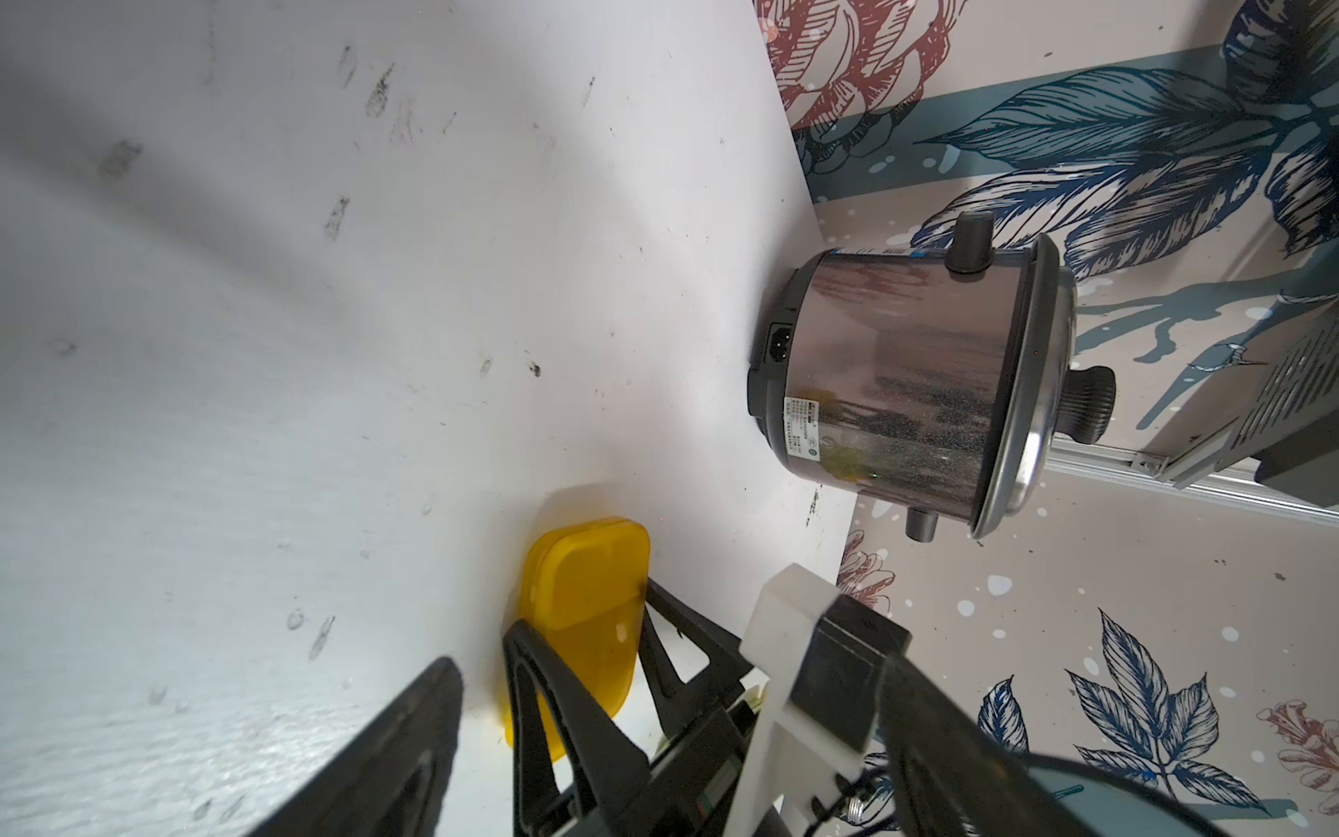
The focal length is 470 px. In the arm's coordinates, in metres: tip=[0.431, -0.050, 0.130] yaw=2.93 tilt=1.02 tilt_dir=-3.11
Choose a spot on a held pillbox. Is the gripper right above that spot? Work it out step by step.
Held pillbox: pixel (579, 587)
Going straight down, the gripper lands at: (377, 524)
Offset right in the image: about 0.069 m
Offset up in the image: about -0.055 m
Image right, in the arm's axes = (cos(yaw), sin(yaw)) = (cos(2.93), sin(2.93)) = (-0.978, 0.210)
Image up, in the arm's axes = (-sin(yaw), cos(yaw)) = (-0.210, -0.978)
Move = offset right * image right + offset up * image up = 0.069 * (-0.978, 0.210) + (-0.055) * (-0.210, -0.978) = (-0.056, 0.068) m
Goal = tip + move = (0.431, -0.050) + (-0.056, 0.068) = (0.375, 0.018) m
Length of the move = sqrt((-0.056)^2 + 0.068^2) = 0.088 m
Lined up (within 0.02 m)? 0.088 >= 0.02, so no
